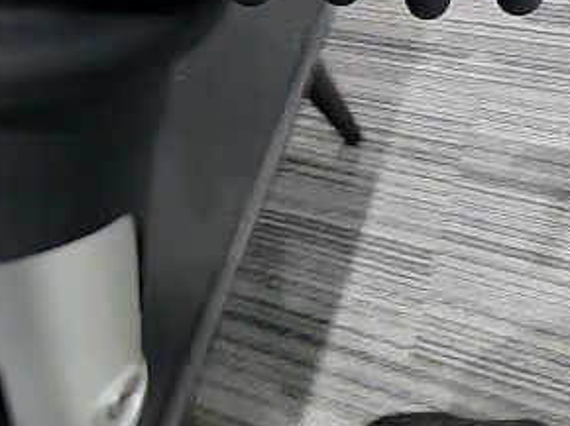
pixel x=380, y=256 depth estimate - 63.1 centimeters.
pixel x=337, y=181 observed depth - 67.2 centimeters.
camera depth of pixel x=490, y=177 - 60.2 centimeters.
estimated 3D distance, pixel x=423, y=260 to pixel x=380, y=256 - 4.5 centimeters.
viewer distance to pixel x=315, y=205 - 67.5 centimeters.
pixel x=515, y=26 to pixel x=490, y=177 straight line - 17.6 centimeters.
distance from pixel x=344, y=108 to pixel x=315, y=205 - 11.9 centimeters.
